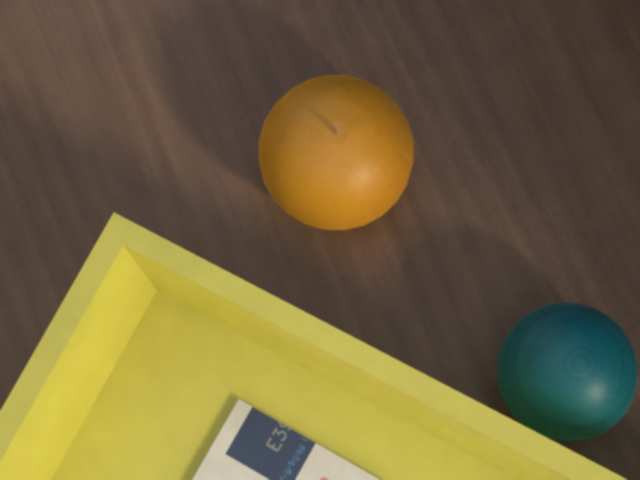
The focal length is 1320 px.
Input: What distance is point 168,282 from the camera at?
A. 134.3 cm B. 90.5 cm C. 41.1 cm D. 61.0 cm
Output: D.
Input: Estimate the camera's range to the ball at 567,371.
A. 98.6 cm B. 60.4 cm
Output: B.
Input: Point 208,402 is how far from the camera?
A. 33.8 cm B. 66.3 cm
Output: B.
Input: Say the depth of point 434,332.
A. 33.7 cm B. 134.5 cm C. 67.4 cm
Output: C.
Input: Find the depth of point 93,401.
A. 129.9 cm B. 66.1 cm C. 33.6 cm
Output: B.
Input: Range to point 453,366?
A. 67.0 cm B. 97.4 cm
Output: A.
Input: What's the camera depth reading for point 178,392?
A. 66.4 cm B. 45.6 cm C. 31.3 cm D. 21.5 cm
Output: A.
